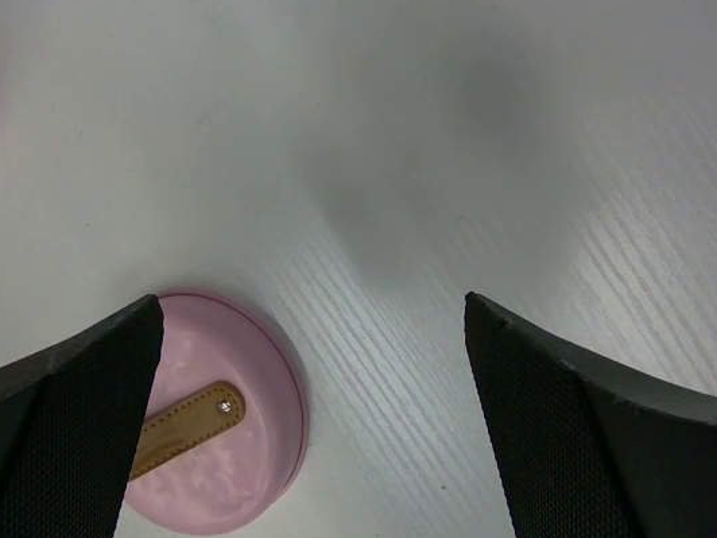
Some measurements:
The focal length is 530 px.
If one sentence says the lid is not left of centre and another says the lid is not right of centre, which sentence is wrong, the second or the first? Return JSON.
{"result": "the first"}
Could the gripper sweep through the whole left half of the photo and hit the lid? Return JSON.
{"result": "yes"}
